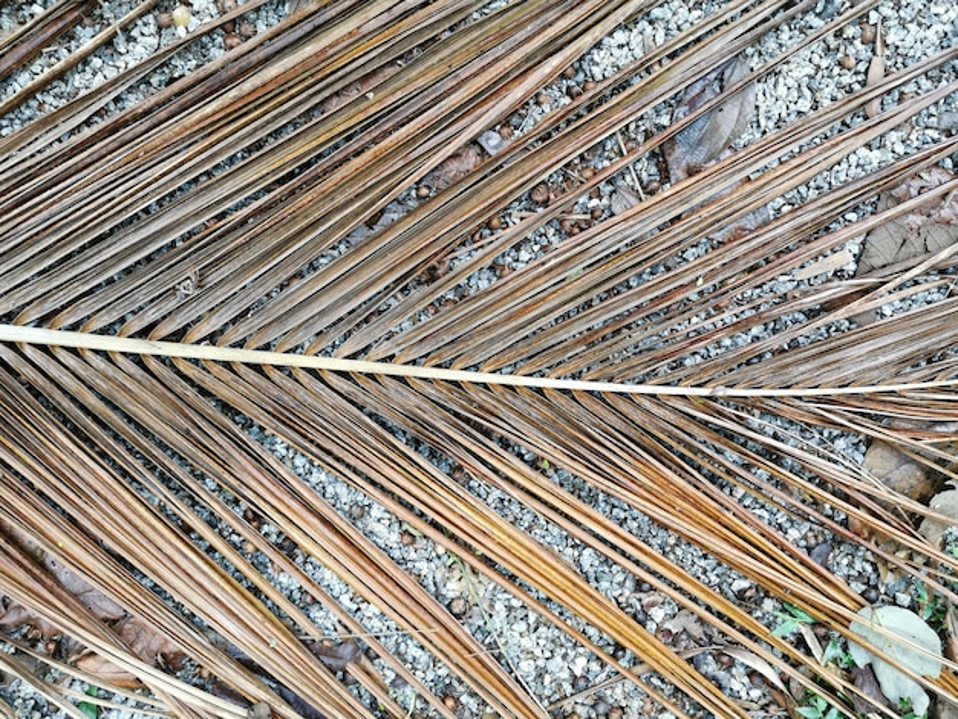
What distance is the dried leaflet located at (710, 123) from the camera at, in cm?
Estimated at 114.6 centimetres.

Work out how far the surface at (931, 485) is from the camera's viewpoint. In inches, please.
I'd say 46.4 inches.

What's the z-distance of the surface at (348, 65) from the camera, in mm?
Maybe 1088 millimetres.

